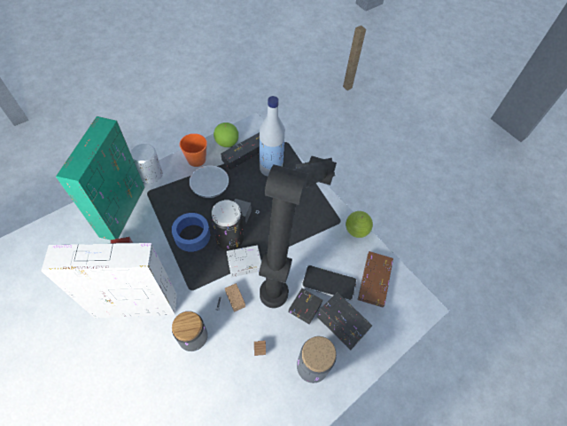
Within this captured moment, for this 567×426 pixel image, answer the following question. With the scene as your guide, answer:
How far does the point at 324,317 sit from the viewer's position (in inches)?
42.15

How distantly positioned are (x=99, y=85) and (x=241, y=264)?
1958mm

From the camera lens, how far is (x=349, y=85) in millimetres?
2641

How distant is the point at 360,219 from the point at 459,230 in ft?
3.93

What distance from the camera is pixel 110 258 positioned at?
85.8 cm

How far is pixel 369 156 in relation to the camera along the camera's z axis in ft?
7.85

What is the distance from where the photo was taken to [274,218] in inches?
32.29

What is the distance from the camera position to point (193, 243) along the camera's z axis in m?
1.17

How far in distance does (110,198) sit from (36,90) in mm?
1848

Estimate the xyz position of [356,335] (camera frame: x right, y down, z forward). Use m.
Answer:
(0.186, 0.310, 1.021)

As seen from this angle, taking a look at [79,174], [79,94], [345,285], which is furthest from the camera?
[79,94]

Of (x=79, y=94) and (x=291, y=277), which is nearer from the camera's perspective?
(x=291, y=277)

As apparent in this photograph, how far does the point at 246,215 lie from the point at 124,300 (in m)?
0.41

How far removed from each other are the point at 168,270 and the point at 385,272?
619 mm

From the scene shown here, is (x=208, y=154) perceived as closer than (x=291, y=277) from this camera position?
No

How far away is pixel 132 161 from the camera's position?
119.7 centimetres

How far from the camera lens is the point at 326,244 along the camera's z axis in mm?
1238

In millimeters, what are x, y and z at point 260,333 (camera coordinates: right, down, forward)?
(-60, 319, 1091)

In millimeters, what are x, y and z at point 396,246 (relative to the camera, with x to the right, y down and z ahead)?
(588, 173, 2084)

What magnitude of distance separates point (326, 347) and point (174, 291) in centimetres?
43.2

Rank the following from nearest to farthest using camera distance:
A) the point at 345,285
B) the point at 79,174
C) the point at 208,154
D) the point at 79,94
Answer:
the point at 79,174
the point at 345,285
the point at 208,154
the point at 79,94

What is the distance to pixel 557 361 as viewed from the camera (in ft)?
5.91
